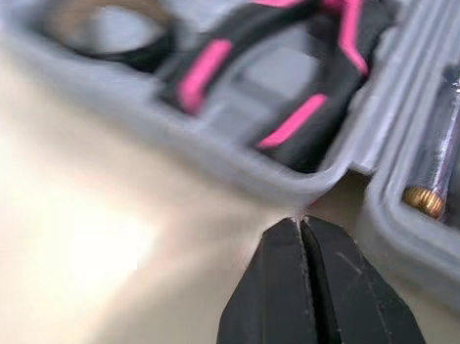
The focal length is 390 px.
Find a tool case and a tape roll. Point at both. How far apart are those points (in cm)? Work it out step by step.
Tool case: at (431, 0), depth ≈ 16.5 cm
Tape roll: at (76, 5), depth ≈ 12.7 cm
Offset in the image plane ≈ 13.6 cm
Depth offset = 16.5 - 12.7 = 3.8 cm
Straight-line distance = √(offset in the image plane² + depth offset²) = √(13.6² + 3.8²) = 14.1 cm
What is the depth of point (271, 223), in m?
0.117
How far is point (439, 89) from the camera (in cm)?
13.8
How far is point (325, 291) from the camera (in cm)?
6.6
